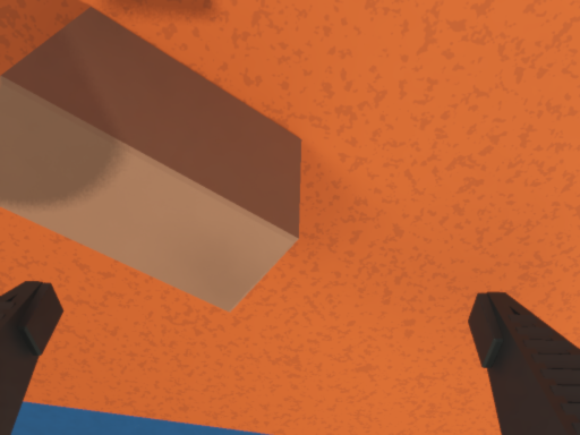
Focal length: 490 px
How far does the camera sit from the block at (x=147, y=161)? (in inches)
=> Measured from the camera, the block at (x=147, y=161) is 6.2 inches away.
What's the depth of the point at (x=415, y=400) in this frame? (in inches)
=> The range from the camera to the point at (x=415, y=400) is 14.7 inches.
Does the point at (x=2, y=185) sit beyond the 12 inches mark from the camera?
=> No
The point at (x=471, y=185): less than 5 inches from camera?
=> No
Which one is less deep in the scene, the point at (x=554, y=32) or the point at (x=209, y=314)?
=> Depth-wise, of the point at (x=554, y=32) and the point at (x=209, y=314), the nearer is the point at (x=554, y=32).
